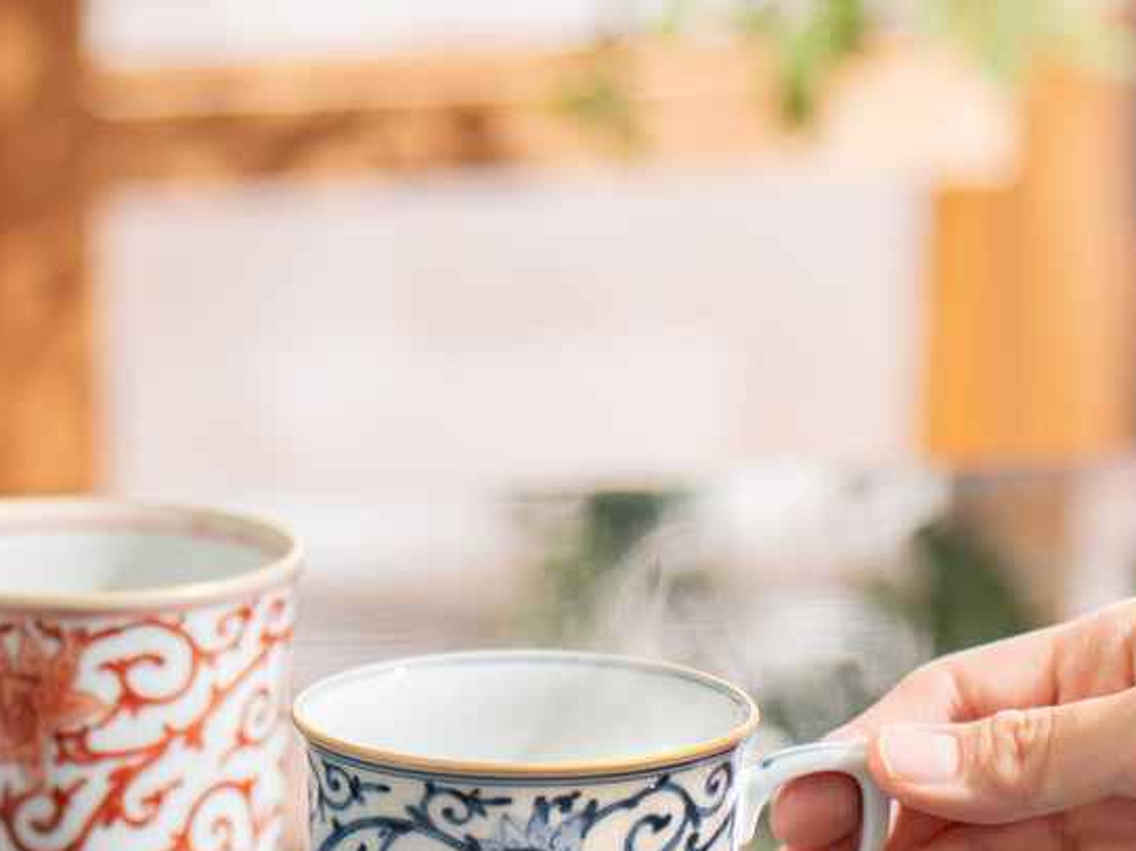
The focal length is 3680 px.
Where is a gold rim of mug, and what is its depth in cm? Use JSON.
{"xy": [522, 768], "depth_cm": 63.5}
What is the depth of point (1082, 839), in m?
0.789
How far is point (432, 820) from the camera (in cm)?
64.7
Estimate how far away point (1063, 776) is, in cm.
71.0
